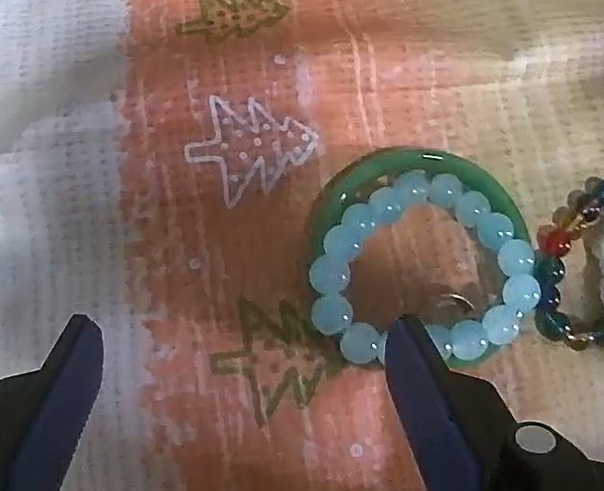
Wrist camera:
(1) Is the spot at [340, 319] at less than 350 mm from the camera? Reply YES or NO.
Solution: YES
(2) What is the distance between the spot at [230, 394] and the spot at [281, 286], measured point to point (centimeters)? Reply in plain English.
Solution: The distance separating the spot at [230, 394] and the spot at [281, 286] is roughly 3.6 cm.
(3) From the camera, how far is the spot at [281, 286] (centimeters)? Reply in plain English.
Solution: The depth of the spot at [281, 286] is 17.3 cm.
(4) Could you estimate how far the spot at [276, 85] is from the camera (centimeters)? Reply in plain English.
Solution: Relative to the camera, the spot at [276, 85] sits at a depth of 18.1 cm.
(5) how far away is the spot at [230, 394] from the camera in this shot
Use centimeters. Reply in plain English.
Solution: The camera sees the spot at [230, 394] at a depth of 16.2 cm.
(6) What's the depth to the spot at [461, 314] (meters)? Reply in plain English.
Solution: Measured from the camera, the spot at [461, 314] is 0.173 m away.
